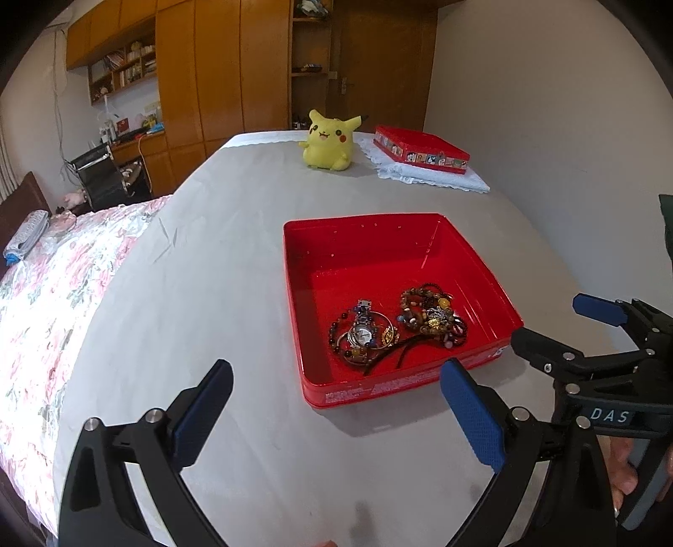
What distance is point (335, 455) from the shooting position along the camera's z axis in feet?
0.67

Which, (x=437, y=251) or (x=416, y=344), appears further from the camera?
(x=437, y=251)

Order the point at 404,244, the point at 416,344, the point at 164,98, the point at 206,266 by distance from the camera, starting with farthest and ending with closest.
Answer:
the point at 164,98 → the point at 404,244 → the point at 206,266 → the point at 416,344

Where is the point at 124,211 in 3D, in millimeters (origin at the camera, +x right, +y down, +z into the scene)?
(-1270, -448, 1106)

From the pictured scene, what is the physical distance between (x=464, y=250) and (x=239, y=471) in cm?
38.5

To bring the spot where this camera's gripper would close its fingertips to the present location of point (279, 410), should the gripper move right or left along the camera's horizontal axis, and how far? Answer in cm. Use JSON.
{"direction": "left", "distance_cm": 5.6}

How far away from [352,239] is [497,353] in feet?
0.83

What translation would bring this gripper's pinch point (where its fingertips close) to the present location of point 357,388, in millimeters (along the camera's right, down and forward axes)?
(18, 52, 76)

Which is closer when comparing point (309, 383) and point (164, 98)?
point (309, 383)

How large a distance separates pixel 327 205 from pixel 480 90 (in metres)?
1.73

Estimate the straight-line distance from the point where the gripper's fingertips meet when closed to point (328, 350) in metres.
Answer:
0.16

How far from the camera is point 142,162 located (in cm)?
166.1

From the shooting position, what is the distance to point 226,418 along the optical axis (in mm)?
219

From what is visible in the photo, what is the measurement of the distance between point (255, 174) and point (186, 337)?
475mm

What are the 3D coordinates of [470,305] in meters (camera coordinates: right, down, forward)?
(0.192, 0.028, 0.335)

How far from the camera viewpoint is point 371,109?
2.13 meters

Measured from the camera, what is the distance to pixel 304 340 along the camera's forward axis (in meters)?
0.29

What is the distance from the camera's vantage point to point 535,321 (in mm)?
319

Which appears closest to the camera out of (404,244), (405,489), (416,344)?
(405,489)

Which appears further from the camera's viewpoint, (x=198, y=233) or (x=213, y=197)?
(x=213, y=197)

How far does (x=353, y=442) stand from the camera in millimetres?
213

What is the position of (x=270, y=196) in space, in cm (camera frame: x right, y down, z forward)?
(-13.9, -19.0, 51.2)

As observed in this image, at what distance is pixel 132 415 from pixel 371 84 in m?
2.79

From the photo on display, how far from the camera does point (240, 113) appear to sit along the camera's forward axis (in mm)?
1583

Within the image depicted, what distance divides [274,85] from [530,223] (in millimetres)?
1887

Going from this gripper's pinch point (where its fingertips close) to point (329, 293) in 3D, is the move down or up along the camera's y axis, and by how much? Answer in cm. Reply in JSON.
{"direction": "up", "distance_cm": 2.6}

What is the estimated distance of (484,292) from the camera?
304mm
